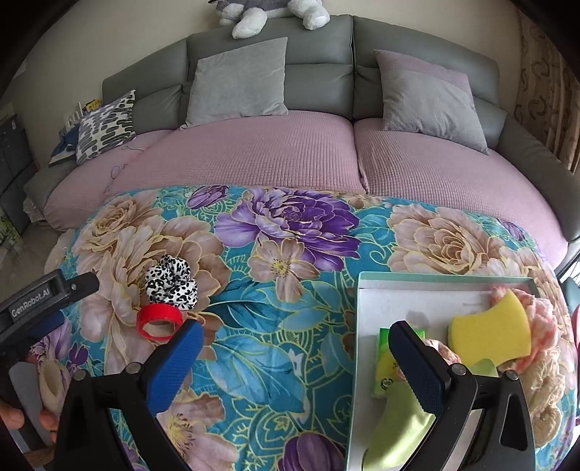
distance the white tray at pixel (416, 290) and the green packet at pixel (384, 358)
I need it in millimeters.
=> roughly 95 millimetres
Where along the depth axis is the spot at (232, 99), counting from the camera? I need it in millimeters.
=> roughly 595 millimetres
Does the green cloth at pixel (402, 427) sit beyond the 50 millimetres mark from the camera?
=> yes
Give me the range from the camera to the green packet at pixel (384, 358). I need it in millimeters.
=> roughly 163 millimetres
